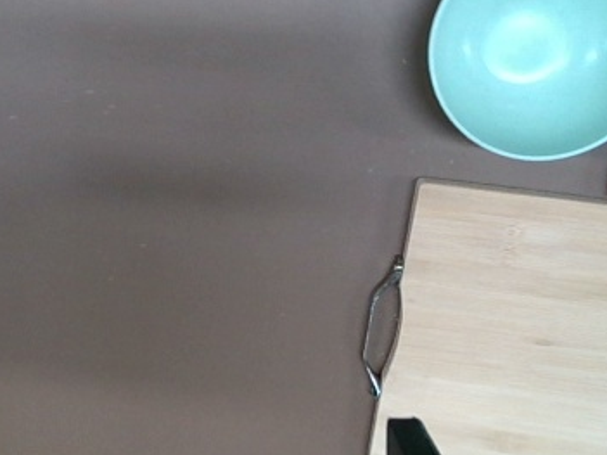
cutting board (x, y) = (x=561, y=341)
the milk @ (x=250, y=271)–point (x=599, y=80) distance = Not in the image
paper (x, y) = Not in frame
